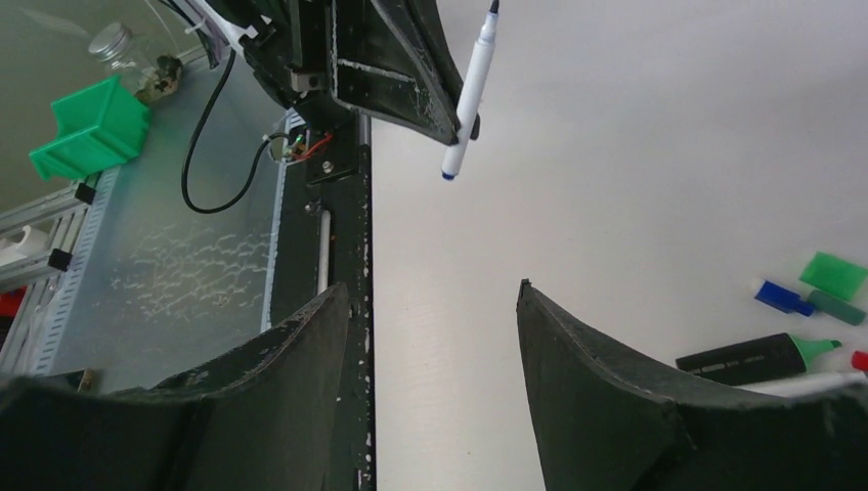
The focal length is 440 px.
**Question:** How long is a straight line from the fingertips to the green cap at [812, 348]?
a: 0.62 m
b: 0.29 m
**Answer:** b

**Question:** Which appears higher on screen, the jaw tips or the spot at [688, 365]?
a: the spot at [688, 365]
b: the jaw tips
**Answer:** b

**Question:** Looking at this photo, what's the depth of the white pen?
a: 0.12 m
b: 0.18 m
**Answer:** b

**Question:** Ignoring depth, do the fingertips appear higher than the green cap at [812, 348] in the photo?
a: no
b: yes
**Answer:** b

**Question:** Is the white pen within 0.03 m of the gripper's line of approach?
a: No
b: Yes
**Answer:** a

